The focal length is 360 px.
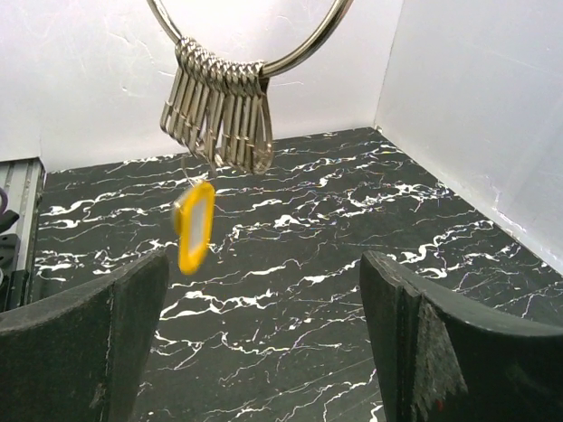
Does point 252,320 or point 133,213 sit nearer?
point 252,320

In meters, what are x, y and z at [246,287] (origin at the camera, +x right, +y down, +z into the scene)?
(-0.046, 0.101, 0.465)

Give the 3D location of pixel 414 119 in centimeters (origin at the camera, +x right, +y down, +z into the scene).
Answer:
(29.0, -20.0, 77.8)

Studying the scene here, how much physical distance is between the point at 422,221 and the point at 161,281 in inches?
21.38

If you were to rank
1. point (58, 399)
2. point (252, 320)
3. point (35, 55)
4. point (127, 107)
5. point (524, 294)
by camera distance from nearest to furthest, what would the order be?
point (58, 399) → point (252, 320) → point (524, 294) → point (35, 55) → point (127, 107)

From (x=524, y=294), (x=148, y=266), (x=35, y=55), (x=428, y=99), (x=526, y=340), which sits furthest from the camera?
(x=428, y=99)

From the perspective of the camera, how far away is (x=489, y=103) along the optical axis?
621 millimetres

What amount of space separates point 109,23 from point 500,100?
65.9cm

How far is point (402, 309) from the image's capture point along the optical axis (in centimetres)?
9.9

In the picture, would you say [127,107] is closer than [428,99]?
Yes

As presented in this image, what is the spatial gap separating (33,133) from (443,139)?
0.77 m

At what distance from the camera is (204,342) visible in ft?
1.31

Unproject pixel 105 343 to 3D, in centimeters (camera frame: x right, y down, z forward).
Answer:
(-4.5, 3.4, 9.0)

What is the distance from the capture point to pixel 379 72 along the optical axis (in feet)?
2.71

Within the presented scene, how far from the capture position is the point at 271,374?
0.38m

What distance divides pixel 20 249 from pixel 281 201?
38.9cm

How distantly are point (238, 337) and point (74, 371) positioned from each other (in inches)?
13.75

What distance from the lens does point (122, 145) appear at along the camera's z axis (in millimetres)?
691

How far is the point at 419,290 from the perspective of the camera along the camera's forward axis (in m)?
0.10

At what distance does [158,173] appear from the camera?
65.4 cm

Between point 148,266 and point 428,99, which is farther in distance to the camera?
point 428,99

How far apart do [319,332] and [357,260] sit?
0.14m

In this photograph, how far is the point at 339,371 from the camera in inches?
15.09
